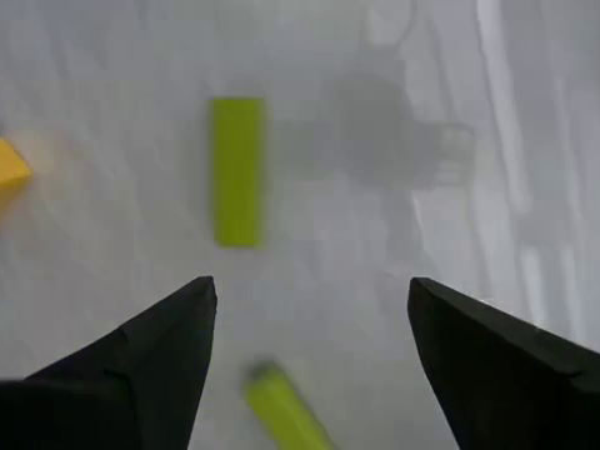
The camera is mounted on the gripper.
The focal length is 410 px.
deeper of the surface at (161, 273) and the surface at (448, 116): the surface at (161, 273)
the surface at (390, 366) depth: 24 cm
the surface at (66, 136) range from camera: 23 cm
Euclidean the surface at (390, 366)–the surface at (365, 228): 9 cm
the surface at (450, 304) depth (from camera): 9 cm
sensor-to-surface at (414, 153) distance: 20 cm
